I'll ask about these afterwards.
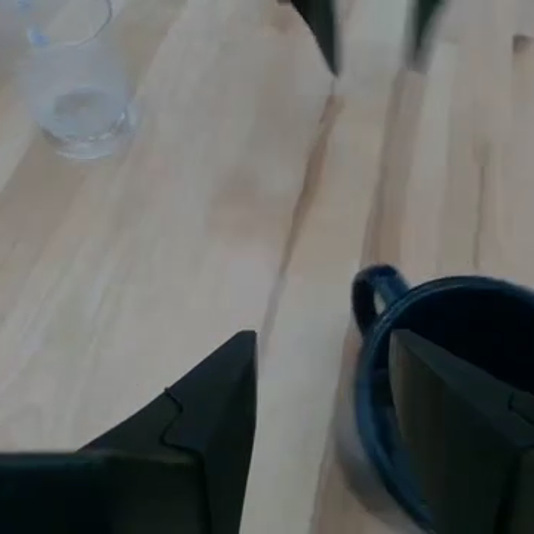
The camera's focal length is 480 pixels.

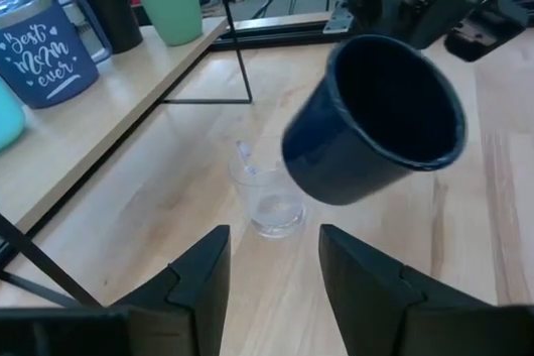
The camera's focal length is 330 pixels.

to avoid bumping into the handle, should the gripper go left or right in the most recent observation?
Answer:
right
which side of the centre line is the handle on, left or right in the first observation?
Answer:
right
